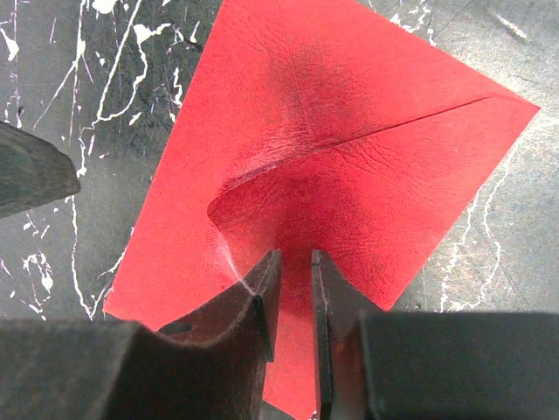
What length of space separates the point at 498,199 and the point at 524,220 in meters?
0.012

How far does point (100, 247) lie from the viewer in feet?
0.585

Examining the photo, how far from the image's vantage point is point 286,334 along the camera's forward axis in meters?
0.166

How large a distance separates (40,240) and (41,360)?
178 millimetres

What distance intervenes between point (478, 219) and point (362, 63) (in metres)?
0.069

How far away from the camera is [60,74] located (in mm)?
159

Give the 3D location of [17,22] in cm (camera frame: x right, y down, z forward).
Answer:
(-10.2, -7.3, 15.7)

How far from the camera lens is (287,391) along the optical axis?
174mm

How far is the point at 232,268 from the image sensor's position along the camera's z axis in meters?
0.163

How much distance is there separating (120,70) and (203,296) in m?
0.098

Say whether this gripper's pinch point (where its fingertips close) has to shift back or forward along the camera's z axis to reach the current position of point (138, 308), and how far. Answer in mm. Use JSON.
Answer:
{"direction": "forward", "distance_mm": 32}

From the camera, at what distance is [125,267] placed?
0.581 ft

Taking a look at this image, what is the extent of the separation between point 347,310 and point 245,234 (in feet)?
0.259

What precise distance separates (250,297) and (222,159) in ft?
0.228

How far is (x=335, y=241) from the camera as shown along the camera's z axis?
0.147m

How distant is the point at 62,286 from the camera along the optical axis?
19.1cm

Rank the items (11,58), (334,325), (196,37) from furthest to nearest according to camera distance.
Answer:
(11,58)
(196,37)
(334,325)

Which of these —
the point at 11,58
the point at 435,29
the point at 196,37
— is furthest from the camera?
the point at 11,58

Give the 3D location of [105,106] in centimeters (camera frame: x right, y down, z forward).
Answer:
(-6.9, -4.1, 15.8)

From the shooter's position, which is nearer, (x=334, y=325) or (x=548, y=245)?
(x=334, y=325)

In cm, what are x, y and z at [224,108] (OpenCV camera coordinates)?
(-2.0, -3.8, 14.5)

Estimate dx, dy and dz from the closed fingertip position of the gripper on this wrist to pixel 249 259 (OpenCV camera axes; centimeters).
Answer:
(-1.8, 0.1, 1.0)

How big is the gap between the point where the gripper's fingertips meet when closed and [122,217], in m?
0.078

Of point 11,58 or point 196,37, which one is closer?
point 196,37

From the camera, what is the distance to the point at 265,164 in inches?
5.71

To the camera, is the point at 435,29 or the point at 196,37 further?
the point at 196,37

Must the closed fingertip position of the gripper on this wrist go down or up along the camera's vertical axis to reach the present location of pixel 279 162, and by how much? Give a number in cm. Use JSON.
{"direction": "up", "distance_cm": 3.7}
